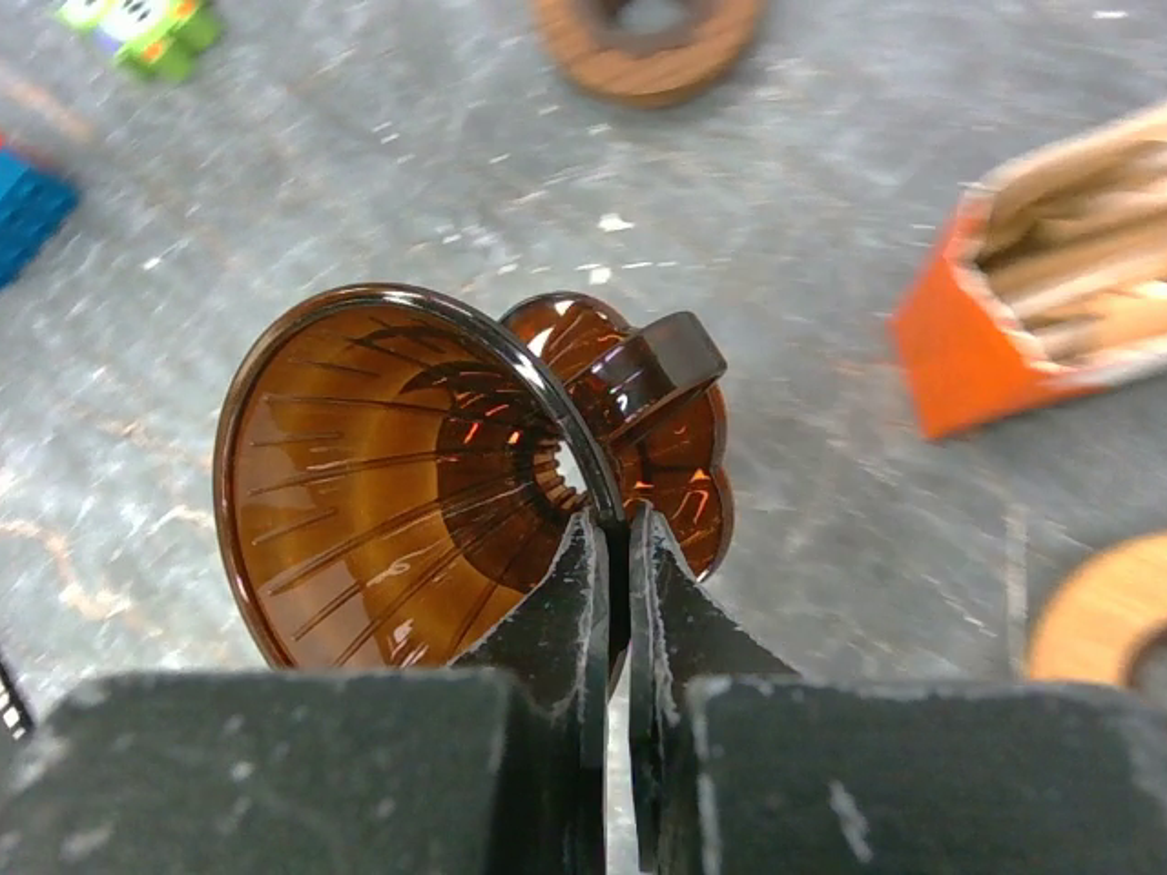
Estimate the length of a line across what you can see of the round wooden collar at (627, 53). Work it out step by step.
Actual size ≈ 8.1 cm
Opposite edges: (551, 53), (741, 53)
Apparent size = 741 - 551 = 190 px
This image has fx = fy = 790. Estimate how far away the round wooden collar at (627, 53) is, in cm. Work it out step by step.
Distance from the camera = focal length * actual size / apparent size = 790 * 8.1 / 190 = 33.7 cm
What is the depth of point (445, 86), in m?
0.37
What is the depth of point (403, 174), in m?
0.37
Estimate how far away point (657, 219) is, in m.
0.35
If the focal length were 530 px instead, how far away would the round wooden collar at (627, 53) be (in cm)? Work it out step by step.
Distance from the camera = focal length * actual size / apparent size = 530 * 8.1 / 190 = 22.6 cm
